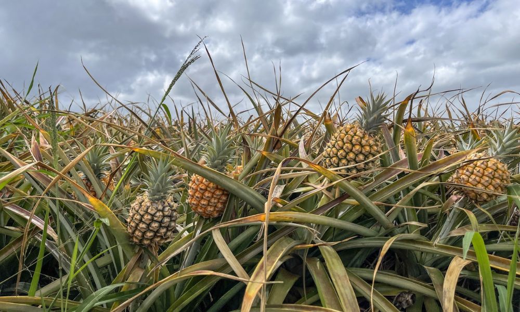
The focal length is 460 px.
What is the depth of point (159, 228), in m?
1.050
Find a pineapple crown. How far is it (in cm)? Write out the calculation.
Pixel: (219, 148)
Opposite edges: (216, 169), (225, 125)
Apparent size = √((225 − 216)² + (169 − 125)²) = 45 px
Real size ≈ 11.6 cm
Distance from the camera = focal length × real size ÷ apparent size = 460 × 11.6 ÷ 45 = 118.6 cm
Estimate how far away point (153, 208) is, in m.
1.036
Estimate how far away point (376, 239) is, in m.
1.188
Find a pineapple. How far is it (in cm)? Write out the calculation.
Pixel: (205, 188)
Opposite edges: (203, 216), (228, 125)
Apparent size = √((228 − 203)² + (216 − 125)²) = 94 px
Real size ≈ 23.9 cm
Distance from the camera = focal length × real size ÷ apparent size = 460 × 23.9 ÷ 94 = 117.0 cm
